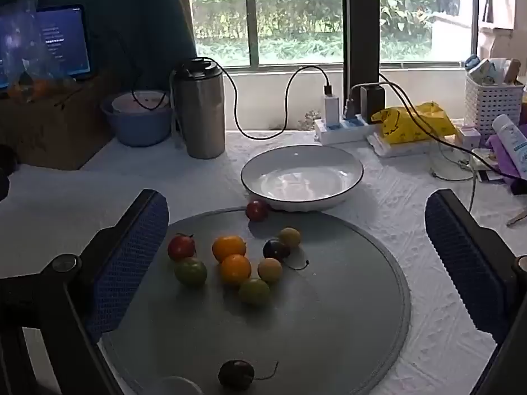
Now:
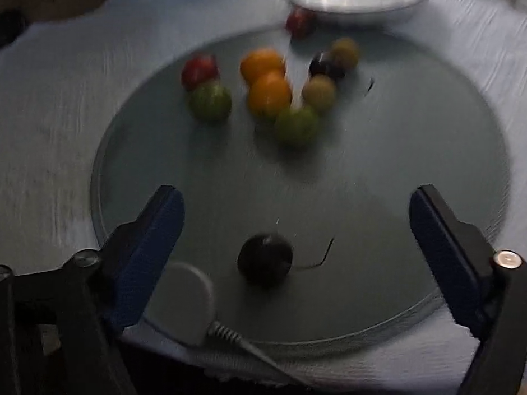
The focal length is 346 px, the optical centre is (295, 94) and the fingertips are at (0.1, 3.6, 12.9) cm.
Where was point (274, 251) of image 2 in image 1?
[241, 369]
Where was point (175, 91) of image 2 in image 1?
[163, 257]
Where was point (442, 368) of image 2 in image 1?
out of view
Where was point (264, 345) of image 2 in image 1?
out of view
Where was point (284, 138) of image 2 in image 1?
[245, 300]
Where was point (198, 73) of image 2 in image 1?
[180, 250]
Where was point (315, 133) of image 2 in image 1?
[267, 297]
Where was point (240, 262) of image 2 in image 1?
[220, 376]
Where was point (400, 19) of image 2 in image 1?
[335, 204]
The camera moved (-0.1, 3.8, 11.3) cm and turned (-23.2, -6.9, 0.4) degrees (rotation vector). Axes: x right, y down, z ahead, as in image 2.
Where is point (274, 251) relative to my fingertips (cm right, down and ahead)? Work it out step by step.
Same point in image 1: (241, 369)
Lens distortion: too large to triangulate
Depth by eye ≈ 15.2 cm
Right of the camera ≈ -1.0 cm
Down from the camera ≈ 7.5 cm
From the fingertips = (right, down, depth) - fingertips = (-1.0, 7.5, 15.2) - (0.1, 3.6, 12.9) = (-1.1, 3.9, 2.3) cm
Would closing now pinch that exact spot? no
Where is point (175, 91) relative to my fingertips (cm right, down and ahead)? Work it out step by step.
Same point in image 1: (163, 257)
Lens distortion: too large to triangulate
Depth by eye ≈ 29.7 cm
Right of the camera ≈ -10.7 cm
Down from the camera ≈ -0.3 cm
From the fingertips = (right, down, depth) - fingertips = (-10.7, -0.3, 29.7) - (0.1, 3.6, 12.9) = (-10.8, -3.9, 16.8) cm
Would closing now pinch that exact spot? no
